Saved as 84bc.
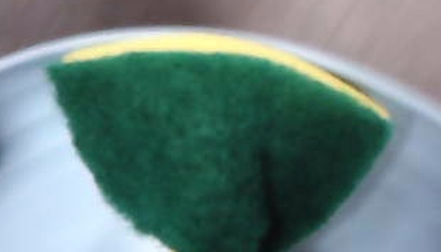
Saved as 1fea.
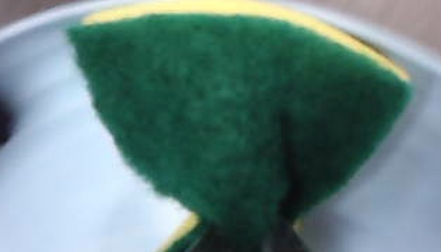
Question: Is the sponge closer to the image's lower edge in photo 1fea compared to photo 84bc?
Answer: no

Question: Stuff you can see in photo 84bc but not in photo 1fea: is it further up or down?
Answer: up

